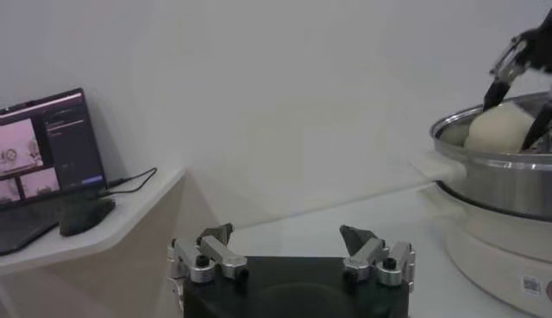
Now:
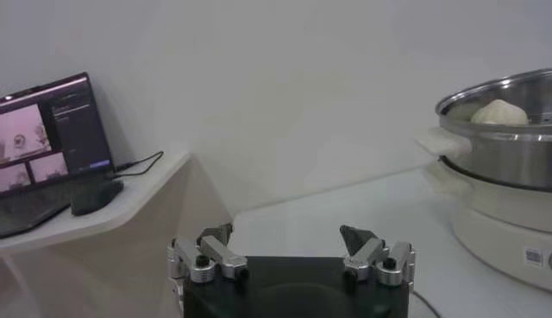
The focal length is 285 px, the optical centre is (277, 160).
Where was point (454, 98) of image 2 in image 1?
[448, 120]
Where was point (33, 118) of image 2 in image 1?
[25, 133]
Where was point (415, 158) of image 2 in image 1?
[410, 178]
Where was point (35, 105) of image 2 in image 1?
[28, 120]
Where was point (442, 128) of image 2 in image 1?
[436, 151]
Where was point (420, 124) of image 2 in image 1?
[415, 144]
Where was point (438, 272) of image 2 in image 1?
[435, 298]
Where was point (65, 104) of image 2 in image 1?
[58, 119]
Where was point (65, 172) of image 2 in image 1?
[57, 188]
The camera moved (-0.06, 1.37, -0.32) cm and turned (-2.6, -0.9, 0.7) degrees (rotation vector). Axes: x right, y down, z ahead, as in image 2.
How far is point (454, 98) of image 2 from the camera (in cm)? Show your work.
Same point in image 1: (448, 120)
Lens distortion: small
With the camera's turn undone = (448, 120) rotated by (2.6, 0.9, -0.7) degrees = (455, 104)
Parallax in y = 104 - 98 = 6 px, too small to triangulate
Estimated depth ≈ 47.3 cm
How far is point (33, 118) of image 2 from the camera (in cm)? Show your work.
Same point in image 1: (25, 133)
Lens distortion: small
With the camera's turn undone = (25, 133) rotated by (2.6, 0.9, -0.7) degrees = (31, 123)
Parallax in y = 123 - 118 = 5 px, too small to triangulate
Estimated depth ≈ 69.1 cm
